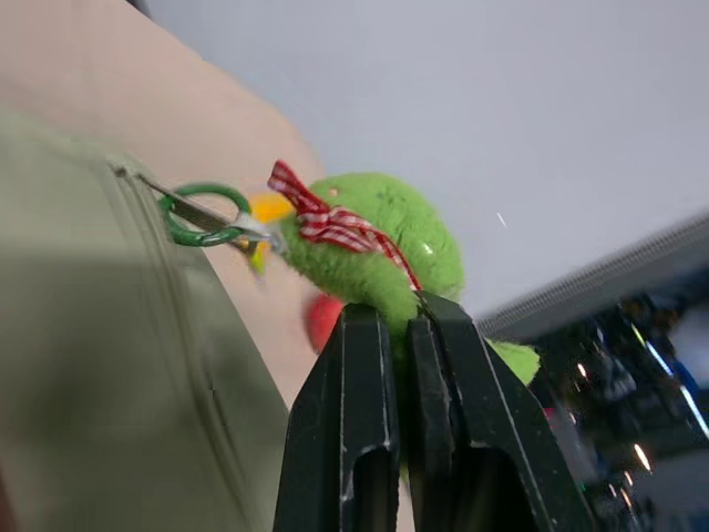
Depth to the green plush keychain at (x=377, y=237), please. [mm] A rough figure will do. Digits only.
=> 95
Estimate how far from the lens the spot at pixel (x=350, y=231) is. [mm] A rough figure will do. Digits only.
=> 95
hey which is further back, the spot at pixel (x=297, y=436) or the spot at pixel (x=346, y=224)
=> spot at pixel (x=346, y=224)
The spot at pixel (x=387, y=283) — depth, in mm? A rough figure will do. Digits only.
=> 86
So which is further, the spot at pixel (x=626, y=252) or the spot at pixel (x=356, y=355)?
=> spot at pixel (x=626, y=252)
